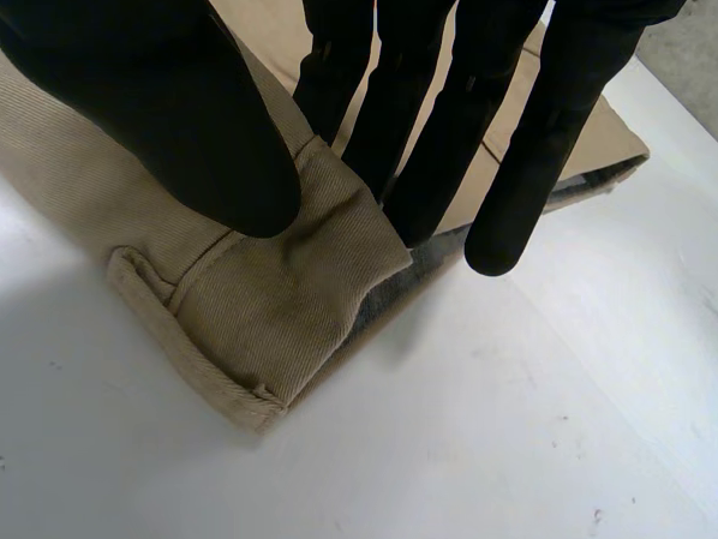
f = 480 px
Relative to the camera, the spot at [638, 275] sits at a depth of 11.2 inches.
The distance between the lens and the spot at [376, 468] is 5.5 inches.
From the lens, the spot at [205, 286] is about 5.2 inches away.
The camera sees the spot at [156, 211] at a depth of 5.2 inches.
